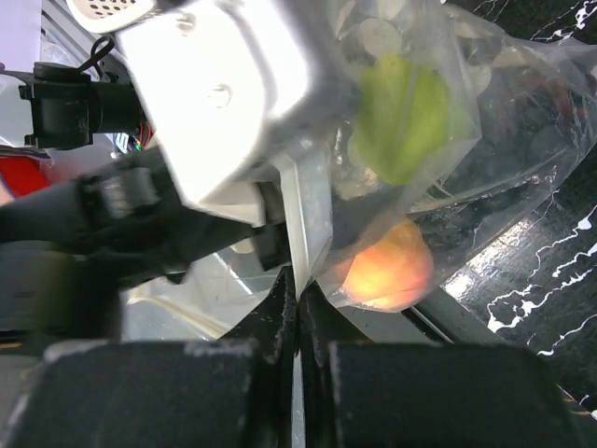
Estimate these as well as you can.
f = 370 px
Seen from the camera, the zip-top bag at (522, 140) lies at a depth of 239 mm.
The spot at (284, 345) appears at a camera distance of 75 mm.
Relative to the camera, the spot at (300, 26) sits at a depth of 77 mm.
